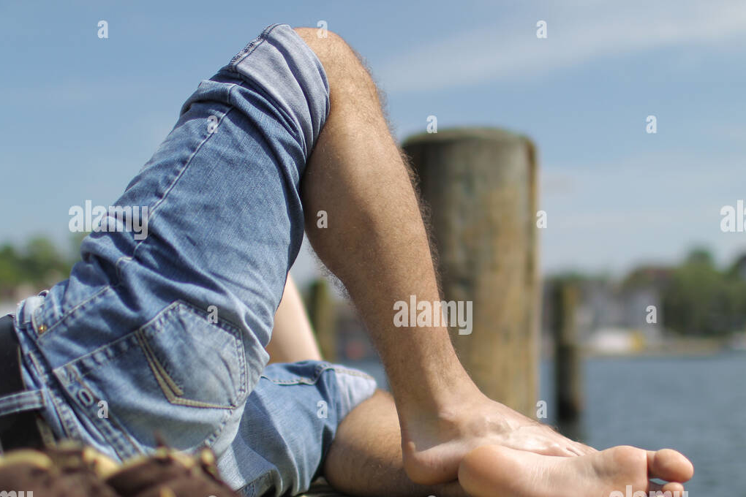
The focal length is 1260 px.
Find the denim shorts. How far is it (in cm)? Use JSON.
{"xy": [197, 291], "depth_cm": 131.2}
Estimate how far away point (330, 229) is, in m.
1.440
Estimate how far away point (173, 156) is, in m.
1.347
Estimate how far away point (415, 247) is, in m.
1.451
